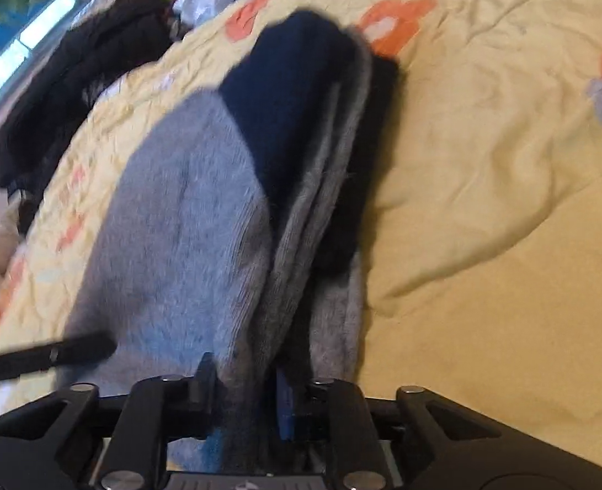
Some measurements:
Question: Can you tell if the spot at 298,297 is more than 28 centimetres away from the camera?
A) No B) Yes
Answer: A

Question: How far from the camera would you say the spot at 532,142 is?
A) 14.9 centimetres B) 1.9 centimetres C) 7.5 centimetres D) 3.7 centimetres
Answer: A

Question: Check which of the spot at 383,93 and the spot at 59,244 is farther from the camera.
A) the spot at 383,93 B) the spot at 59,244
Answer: B

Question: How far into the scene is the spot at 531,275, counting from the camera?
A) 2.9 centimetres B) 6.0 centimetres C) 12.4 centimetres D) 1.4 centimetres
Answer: C

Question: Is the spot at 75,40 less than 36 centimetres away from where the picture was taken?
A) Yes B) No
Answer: B

